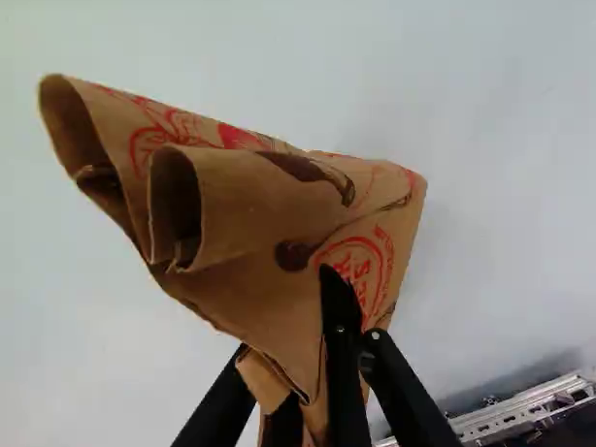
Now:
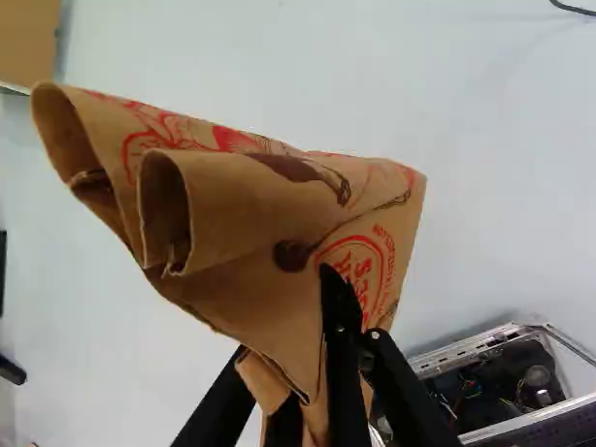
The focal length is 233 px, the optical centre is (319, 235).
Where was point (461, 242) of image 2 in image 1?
[506, 260]
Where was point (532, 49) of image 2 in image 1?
out of view
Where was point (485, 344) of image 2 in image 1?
[542, 407]
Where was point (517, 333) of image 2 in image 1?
[585, 390]
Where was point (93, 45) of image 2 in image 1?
out of view
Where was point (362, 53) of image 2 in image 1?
out of view
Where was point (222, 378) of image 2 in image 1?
on the gripper
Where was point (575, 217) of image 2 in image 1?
out of view
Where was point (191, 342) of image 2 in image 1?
[146, 392]
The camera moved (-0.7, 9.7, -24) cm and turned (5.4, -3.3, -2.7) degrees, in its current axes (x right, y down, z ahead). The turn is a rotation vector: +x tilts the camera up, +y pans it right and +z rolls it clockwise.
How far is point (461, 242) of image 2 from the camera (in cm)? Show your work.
In image 1: (506, 260)
Lens distortion: small
Without the rotation = (506, 260) rotated by (-5.4, 3.3, 2.7) degrees = (531, 294)
Parallax in x = 531 - 461 = 70 px
Pixels from centre = 531 - 319 = 212 px
Depth = (focal length × move right - pixels from centre × move ahead) / parallax = (233 × (-0.7) - 212 × (-24)) / 70 = (-163.1 - (-5088)) / 70 = 4924.9 / 70 = 70.4 cm
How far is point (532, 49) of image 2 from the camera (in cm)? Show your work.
In image 1: out of view, so can't triangulate
Estimated depth ≈ 60.5 cm
